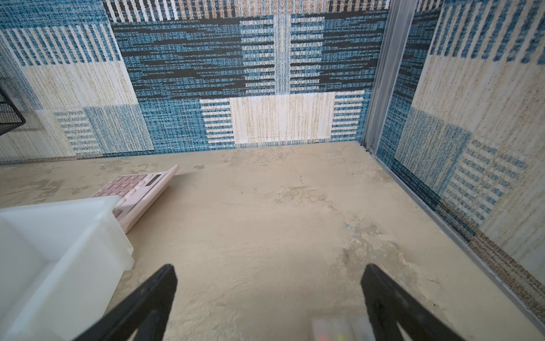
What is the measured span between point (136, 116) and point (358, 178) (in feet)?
1.67

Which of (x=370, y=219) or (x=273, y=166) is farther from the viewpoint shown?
(x=273, y=166)

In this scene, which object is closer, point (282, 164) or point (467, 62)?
point (467, 62)

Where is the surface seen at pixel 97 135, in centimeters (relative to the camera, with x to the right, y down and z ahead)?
(-42.3, -7.5, 47.0)

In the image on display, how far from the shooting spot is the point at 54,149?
0.48 meters

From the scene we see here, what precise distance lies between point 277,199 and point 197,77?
31.2cm

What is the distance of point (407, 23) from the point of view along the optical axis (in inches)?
14.17

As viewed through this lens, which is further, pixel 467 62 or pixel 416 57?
pixel 416 57

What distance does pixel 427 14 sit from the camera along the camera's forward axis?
12.62 inches

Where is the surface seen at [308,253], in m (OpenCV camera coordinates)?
(0.048, 0.098, 0.236)

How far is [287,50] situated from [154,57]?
0.28 meters

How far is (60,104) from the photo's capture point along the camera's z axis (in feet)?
1.43

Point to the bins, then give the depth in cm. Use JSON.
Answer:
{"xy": [59, 206], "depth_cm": 20.3}

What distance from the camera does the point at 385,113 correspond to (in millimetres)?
445

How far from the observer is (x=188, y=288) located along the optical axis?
20.7 centimetres

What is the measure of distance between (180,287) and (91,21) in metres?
0.48

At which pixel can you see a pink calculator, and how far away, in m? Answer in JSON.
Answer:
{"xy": [138, 186], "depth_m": 0.317}

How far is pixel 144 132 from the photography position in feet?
1.55

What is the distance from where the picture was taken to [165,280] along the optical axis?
0.282 feet
